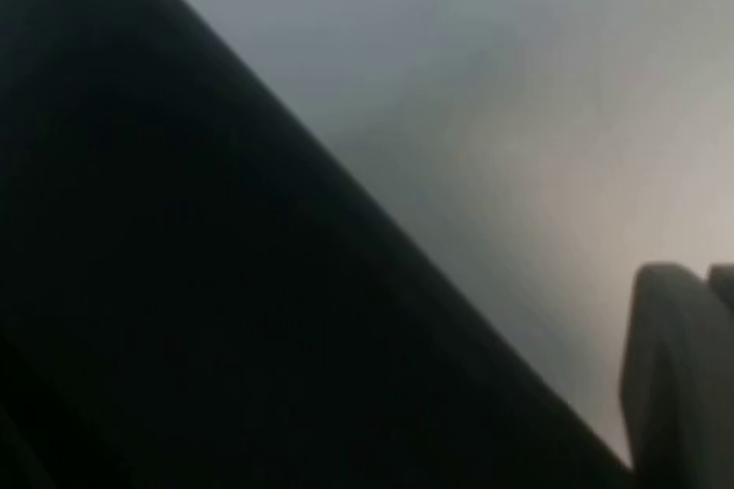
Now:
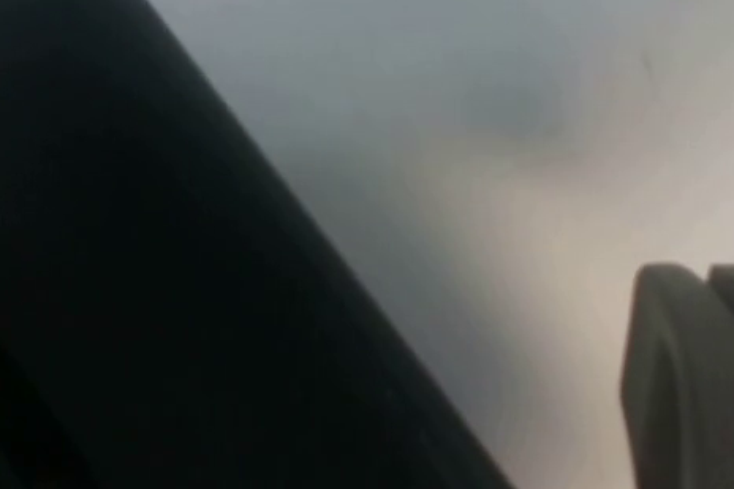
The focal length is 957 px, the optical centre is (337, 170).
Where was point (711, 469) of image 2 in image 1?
on the gripper
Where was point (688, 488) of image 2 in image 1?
on the gripper
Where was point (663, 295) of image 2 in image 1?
on the gripper
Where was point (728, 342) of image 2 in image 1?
on the gripper
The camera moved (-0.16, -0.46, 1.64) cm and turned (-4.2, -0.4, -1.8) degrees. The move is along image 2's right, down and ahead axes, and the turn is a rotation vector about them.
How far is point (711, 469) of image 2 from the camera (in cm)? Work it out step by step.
Same point in image 1: it moves with the camera, so can't triangulate
Depth ≈ 7.1 cm
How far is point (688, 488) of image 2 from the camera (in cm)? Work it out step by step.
Same point in image 1: it moves with the camera, so can't triangulate
Depth ≈ 7.1 cm
